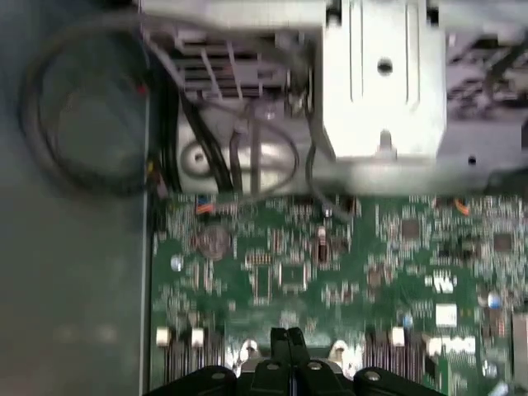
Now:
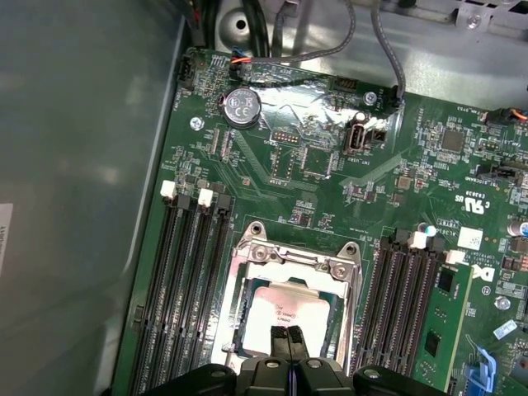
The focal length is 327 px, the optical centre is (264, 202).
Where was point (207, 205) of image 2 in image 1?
[200, 343]
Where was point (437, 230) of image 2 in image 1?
[414, 315]
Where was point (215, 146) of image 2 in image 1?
[198, 279]
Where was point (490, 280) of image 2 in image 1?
[473, 349]
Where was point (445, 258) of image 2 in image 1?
[426, 347]
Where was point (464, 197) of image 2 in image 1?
[433, 278]
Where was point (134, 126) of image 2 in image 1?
[120, 299]
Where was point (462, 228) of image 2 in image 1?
[437, 306]
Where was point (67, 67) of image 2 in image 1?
[53, 320]
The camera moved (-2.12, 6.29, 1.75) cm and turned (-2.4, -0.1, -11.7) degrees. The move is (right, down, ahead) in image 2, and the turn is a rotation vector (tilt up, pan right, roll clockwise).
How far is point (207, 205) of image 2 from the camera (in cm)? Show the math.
In image 1: (200, 343)
Lens distortion: small
With the camera's turn undone = (200, 343) rotated by (2.4, 0.1, 11.7) degrees = (176, 312)
Disparity in y = 312 − 205 = 107 px
Pixels from centre = 312 − 202 = 110 px
Depth = (focal length × move down − pixels from centre × move ahead) / disparity = (327 × 6.29 − 110 × 1.75) / 107 = (2056.83 − 192.5) / 107 = 1864.33 / 107 = 17.4 cm
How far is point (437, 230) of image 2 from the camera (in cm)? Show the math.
In image 1: (414, 315)
Lens distortion: small
With the camera's turn undone = (414, 315) rotated by (2.4, 0.1, 11.7) degrees = (388, 328)
Disparity in y = 328 − 230 = 98 px
Pixels from centre = 328 − 202 = 126 px
Depth = (focal length × move down − pixels from centre × move ahead) / disparity = (327 × 6.29 − 126 × 1.75) / 98 = (2056.83 − 220.5) / 98 = 1836.33 / 98 = 18.7 cm
